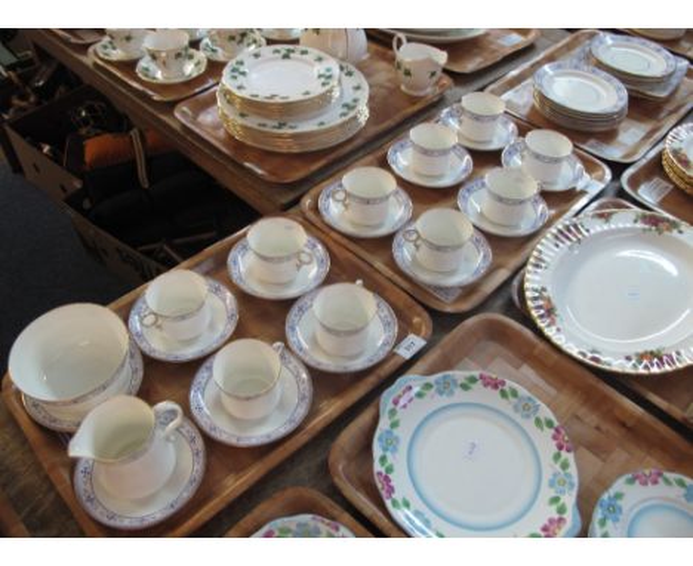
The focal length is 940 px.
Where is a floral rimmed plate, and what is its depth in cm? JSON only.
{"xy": [473, 458], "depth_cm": 106.7}
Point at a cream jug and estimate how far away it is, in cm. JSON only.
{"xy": [129, 445], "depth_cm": 100.7}
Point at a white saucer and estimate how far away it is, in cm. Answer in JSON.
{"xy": [154, 501], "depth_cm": 99.8}
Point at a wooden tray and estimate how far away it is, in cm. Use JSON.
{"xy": [449, 196], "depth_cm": 137.5}
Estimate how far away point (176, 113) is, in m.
1.496
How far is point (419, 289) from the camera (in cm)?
122.2
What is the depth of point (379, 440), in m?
1.060
